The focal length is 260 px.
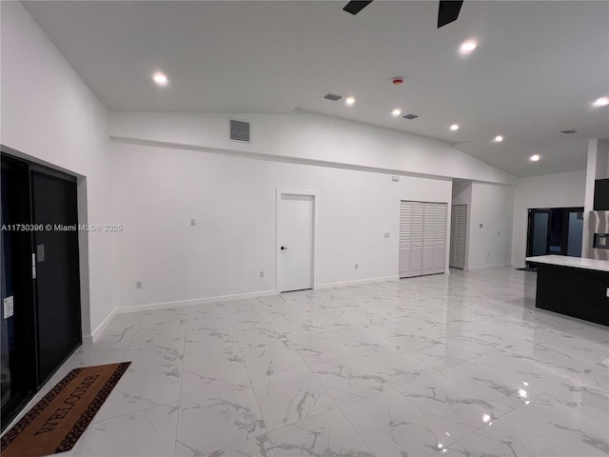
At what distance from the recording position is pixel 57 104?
2.42m

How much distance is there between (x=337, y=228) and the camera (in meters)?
5.65

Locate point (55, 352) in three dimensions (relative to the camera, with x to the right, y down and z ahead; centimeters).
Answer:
(-249, 124, 260)

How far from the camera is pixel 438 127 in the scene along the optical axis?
5.53 meters

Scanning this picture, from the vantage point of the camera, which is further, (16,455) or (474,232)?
(474,232)

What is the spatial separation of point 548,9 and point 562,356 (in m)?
3.50

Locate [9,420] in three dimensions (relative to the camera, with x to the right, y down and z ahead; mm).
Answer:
(-2165, 1405, 1906)

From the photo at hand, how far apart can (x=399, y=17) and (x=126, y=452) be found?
4020 mm

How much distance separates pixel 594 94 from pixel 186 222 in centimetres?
656

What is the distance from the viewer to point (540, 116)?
4.70m

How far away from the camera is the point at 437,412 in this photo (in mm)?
2037

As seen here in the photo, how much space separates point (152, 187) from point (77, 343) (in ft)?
7.50

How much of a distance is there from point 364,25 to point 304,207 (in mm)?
3257

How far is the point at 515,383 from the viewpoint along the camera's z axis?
242 cm

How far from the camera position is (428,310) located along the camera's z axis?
435 cm

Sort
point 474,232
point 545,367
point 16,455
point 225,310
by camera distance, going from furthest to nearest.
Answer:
point 474,232
point 225,310
point 545,367
point 16,455

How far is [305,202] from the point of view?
5320 millimetres

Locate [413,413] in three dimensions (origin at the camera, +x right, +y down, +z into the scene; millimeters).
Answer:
(849, 1442, 2027)

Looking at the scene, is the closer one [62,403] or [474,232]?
[62,403]

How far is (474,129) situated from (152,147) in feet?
20.5

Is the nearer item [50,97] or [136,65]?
[50,97]

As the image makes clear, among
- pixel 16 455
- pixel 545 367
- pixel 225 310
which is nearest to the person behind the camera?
pixel 16 455

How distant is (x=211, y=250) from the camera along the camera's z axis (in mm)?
4523
